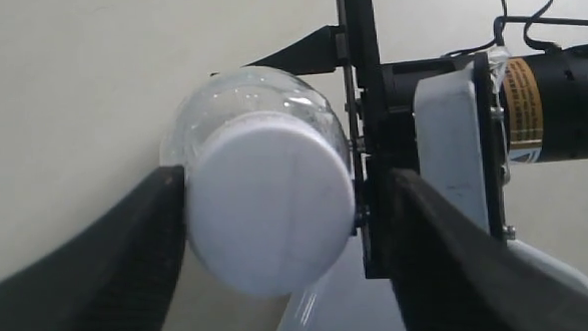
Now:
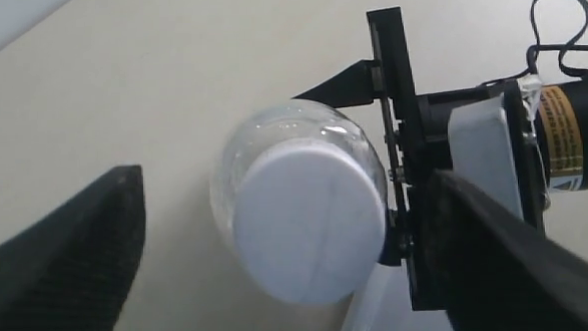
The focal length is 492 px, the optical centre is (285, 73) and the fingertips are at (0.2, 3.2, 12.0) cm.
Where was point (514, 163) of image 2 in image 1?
[479, 139]
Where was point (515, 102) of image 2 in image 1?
[483, 76]
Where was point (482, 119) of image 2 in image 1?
[449, 93]
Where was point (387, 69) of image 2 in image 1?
[352, 36]
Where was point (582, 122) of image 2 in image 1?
[544, 95]
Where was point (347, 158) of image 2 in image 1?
[313, 134]
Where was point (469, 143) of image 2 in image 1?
[435, 117]
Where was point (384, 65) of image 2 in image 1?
[349, 32]
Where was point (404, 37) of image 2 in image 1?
[371, 3]
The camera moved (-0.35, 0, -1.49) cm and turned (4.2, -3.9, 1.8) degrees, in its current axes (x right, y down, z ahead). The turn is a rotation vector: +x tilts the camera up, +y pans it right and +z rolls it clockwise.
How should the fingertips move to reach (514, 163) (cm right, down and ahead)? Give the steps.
Same point in image 1: (479, 139)
Lens distortion: small
Corrected for the turn = (479, 139) rotated by (-4.2, 3.9, -1.8) degrees = (524, 172)
Disparity in x = 524 - 514 = 10 px
Pixels from centre = 524 - 285 = 239 px
Depth = (focal length * move right - pixels from centre * move ahead) / disparity = (492 * (-0.35) - 239 * (-1.49)) / 10 = (-172.2 - (-356.11)) / 10 = 183.91 / 10 = 18.4 cm
Right of the camera = (x - centre x) * depth / focal length = (514 - 285) * 18.4 / 492 = 8.6 cm
Down from the camera = (y - centre y) * depth / focal length = (163 - 73) * 18.4 / 492 = 3.4 cm
Offset = (right, down, depth) - fingertips = (8.6, 3.4, 18.4) - (0.2, 3.2, 12.0) = (8.4, 0.2, 6.4) cm
Is that point where the fingertips would close? no
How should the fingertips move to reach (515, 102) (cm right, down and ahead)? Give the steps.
Same point in image 1: (483, 76)
Lens distortion: small
Corrected for the turn = (483, 76) rotated by (-4.2, 3.9, -1.8) degrees = (524, 106)
Disparity in x = 524 - 515 = 9 px, too small to triangulate
Depth by eye ~ 18.9 cm
Right of the camera = (x - centre x) * depth / focal length = (515 - 285) * 18.9 / 492 = 8.8 cm
Down from the camera = (y - centre y) * depth / focal length = (102 - 73) * 18.9 / 492 = 1.1 cm
Offset = (right, down, depth) - fingertips = (8.8, 1.1, 18.9) - (0.2, 3.2, 12.0) = (8.6, -2.1, 6.9) cm
Is that point where the fingertips would close? no
